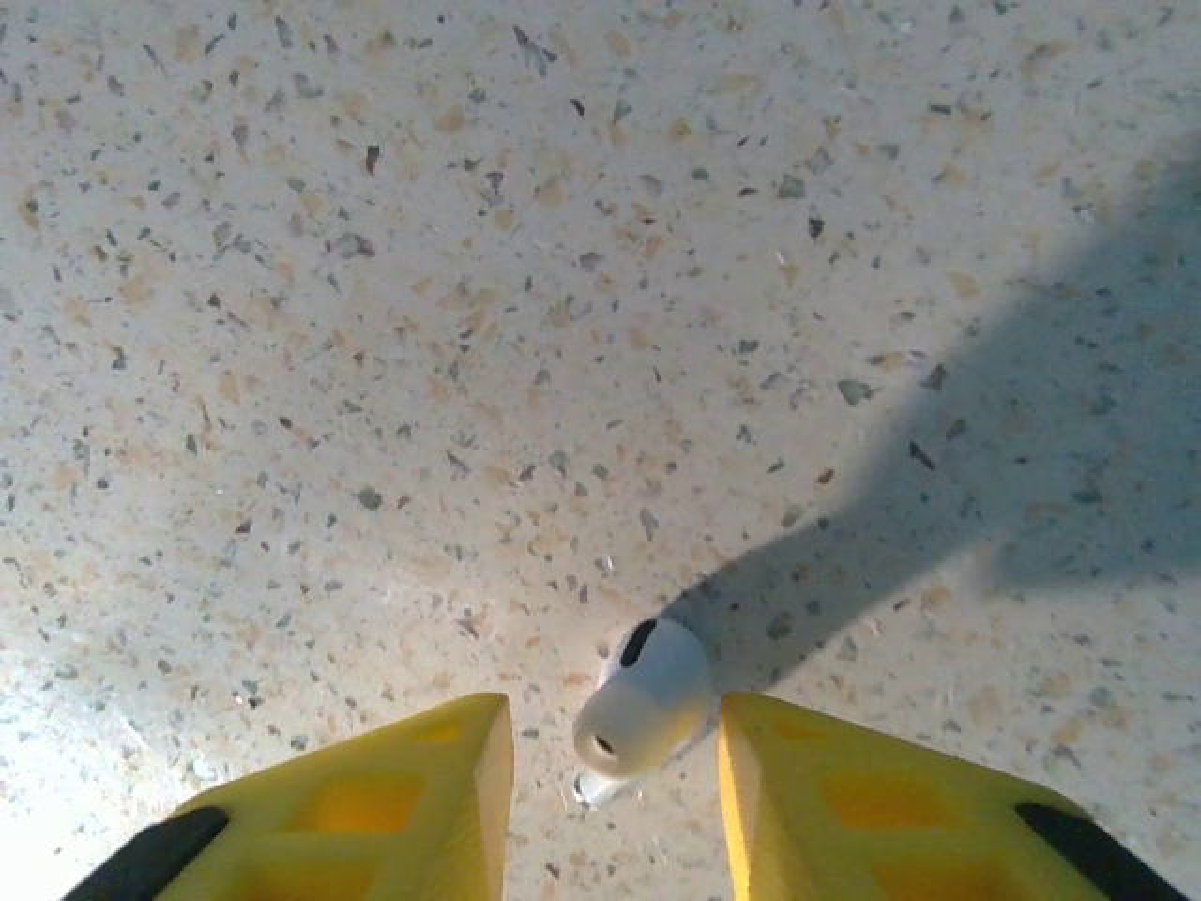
(1) How long is the white stemmed earbud at (648, 708) in reality in cm? Use a full sentence.
Solution: The span of the white stemmed earbud at (648, 708) along its longest direction is 2.3 cm.
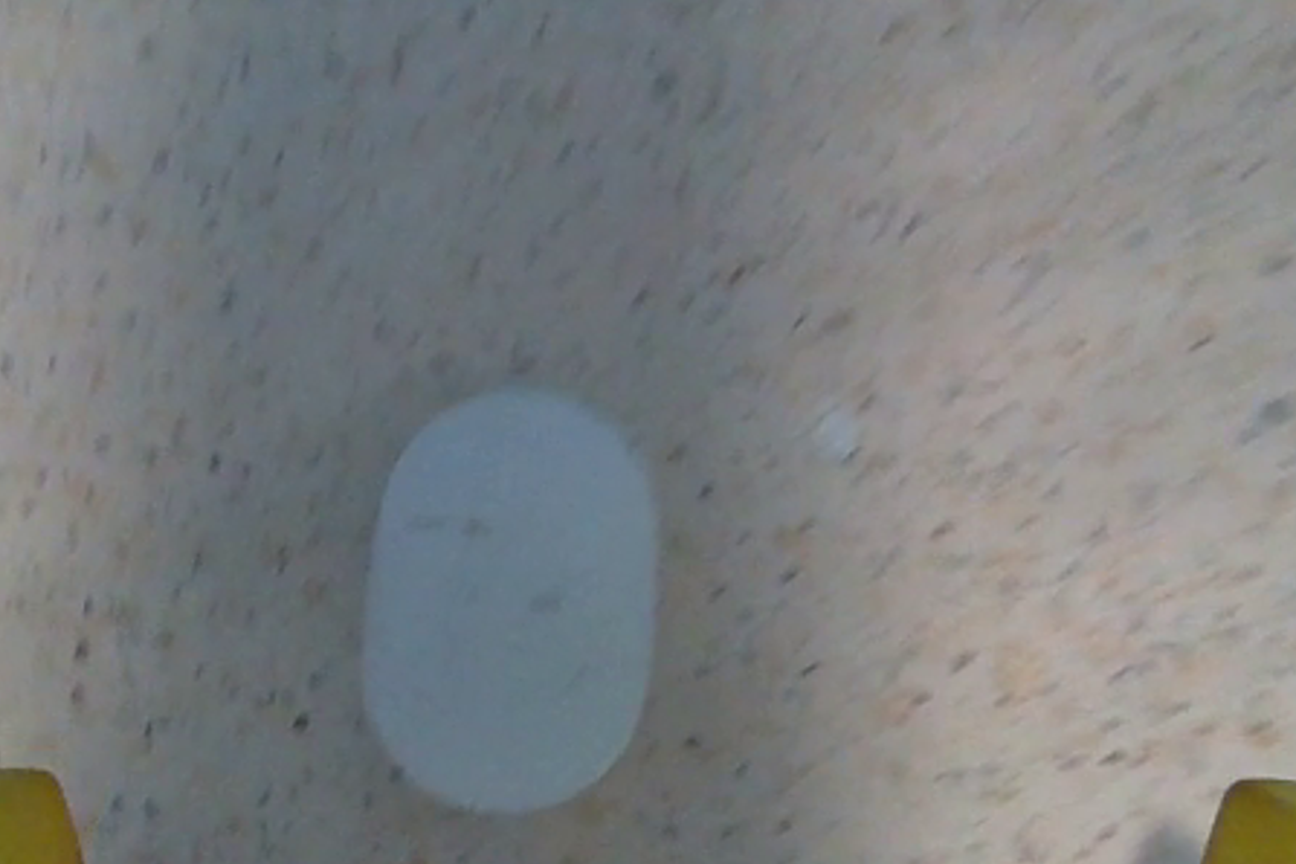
(2) How long is the pale oval plastic charging case at (514, 558) in reality in cm? Use a full sentence.
Solution: The span of the pale oval plastic charging case at (514, 558) along its longest direction is 5.9 cm.
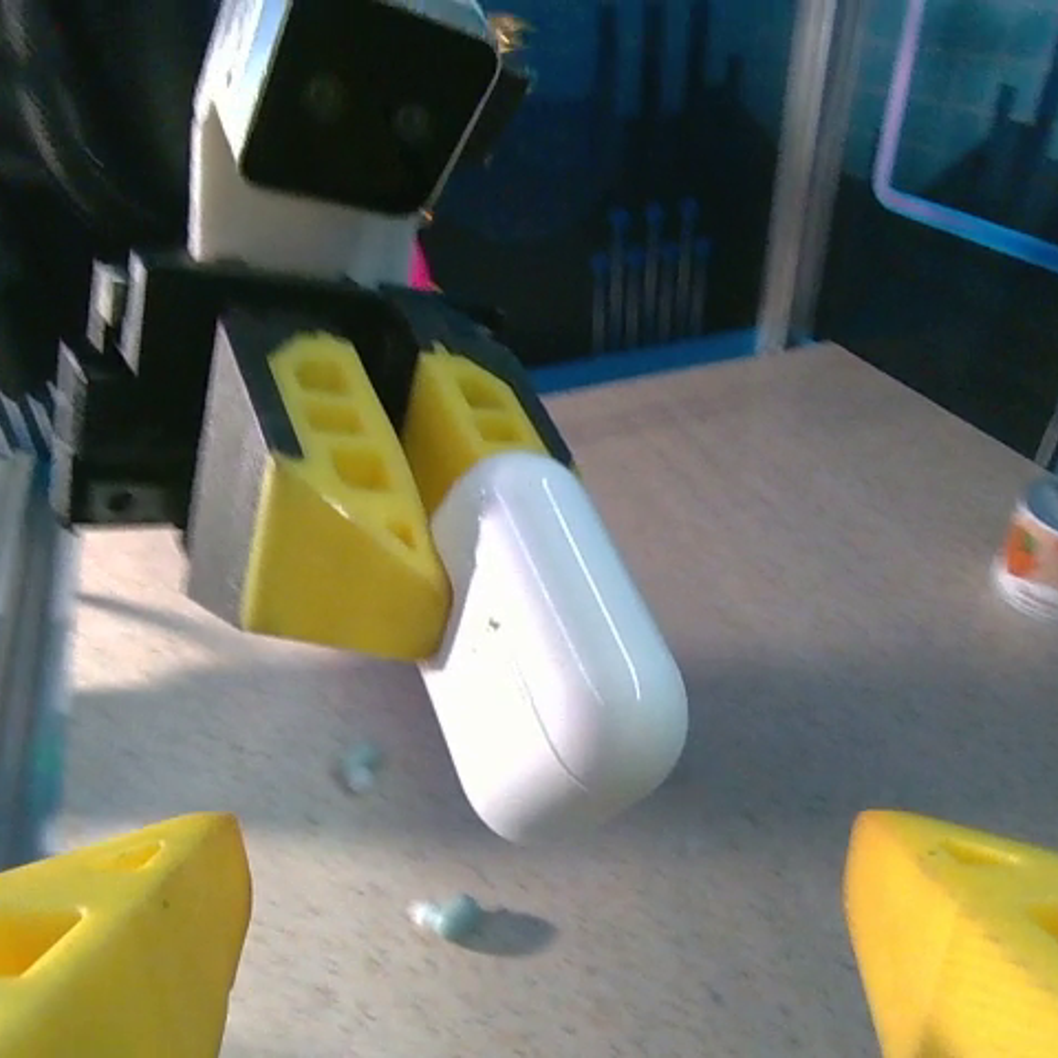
(3) How long is the white rounded-rectangle charging case at (554, 677) in reality in cm? Use a full sentence.
Solution: The span of the white rounded-rectangle charging case at (554, 677) along its longest direction is 5.6 cm.
